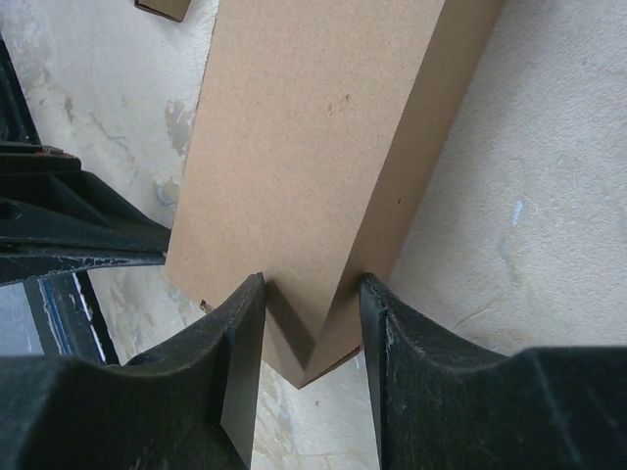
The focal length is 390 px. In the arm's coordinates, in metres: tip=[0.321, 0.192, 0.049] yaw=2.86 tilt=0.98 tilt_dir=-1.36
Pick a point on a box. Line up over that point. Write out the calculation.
Box: pixel (331, 97)
Where the gripper would land: (317, 281)
Gap right in the image: about 0.016 m
Gap up in the image: about 0.064 m
Image right, in the arm's axes = (cos(yaw), sin(yaw)) = (cos(2.86), sin(2.86)) = (-0.961, 0.278)
Image up, in the arm's axes = (-sin(yaw), cos(yaw)) = (-0.278, -0.961)
Move = gap right * image right + gap up * image up = 0.016 * (-0.961, 0.278) + 0.064 * (-0.278, -0.961) = (-0.033, -0.057) m
New position = tip + move = (0.321, 0.192) + (-0.033, -0.057) = (0.288, 0.135) m
Length of the move = sqrt((-0.033)^2 + (-0.057)^2) = 0.066 m
Already lined up (within 0.02 m)? 0.066 >= 0.02, so no
